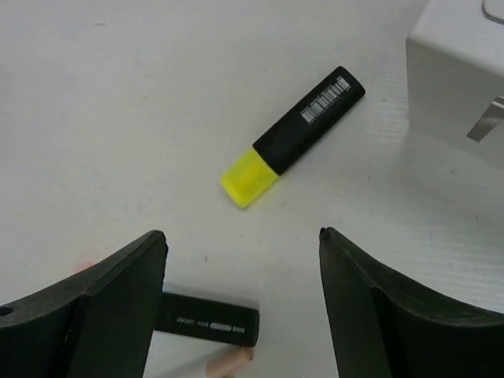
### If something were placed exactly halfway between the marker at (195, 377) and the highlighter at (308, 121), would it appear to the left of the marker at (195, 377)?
no

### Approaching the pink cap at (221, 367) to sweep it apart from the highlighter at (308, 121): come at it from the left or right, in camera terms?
right

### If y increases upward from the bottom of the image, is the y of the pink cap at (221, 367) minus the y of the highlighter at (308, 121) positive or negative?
negative

